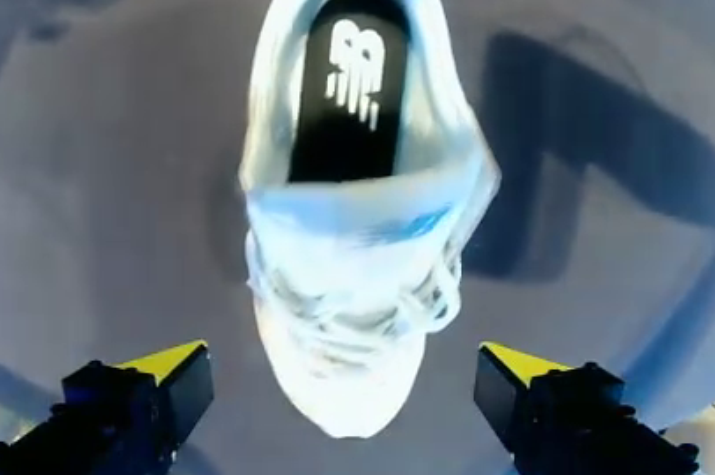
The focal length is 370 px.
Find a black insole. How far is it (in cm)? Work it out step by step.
Location: (353, 81)
Endpoints: (302, 83), (401, 95)
Apparent size = sqrt((401 - 302)**2 + (95 - 83)**2) = 100 px
Physical size ~ 5.4 cm
Distance from the camera = focal length * physical size / apparent size = 370 * 5.4 / 100 = 20.0 cm
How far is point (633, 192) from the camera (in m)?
0.257
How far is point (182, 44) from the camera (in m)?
0.218
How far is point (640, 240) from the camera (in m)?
0.264
